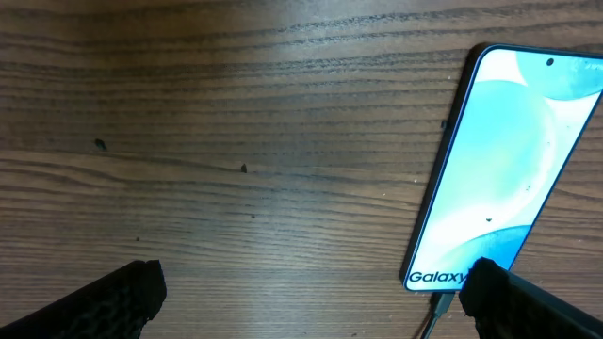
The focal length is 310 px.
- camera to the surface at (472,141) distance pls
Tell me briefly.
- Roughly 16.0cm.
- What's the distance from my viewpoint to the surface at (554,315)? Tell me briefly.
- About 6.5cm.
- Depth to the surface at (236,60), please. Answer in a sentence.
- I'd estimate 13.6cm.
